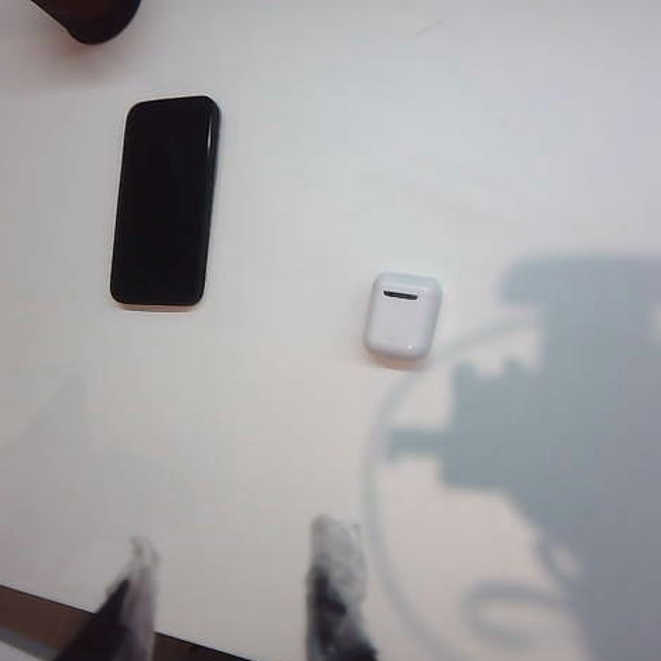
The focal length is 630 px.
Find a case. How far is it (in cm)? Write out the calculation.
Position in the image: (402, 314)
Endpoints: (396, 360), (409, 275)
Apparent size = sqrt((409 - 396)^2 + (360 - 275)^2) = 86 px
Physical size: about 5.5 cm
Depth = focal length * physical size / apparent size = 630 * 5.5 / 86 = 40.3 cm
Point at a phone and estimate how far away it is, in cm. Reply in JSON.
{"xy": [166, 200], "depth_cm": 49.1}
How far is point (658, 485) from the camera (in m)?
0.356
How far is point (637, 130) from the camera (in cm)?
38.5
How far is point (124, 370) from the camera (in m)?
0.497
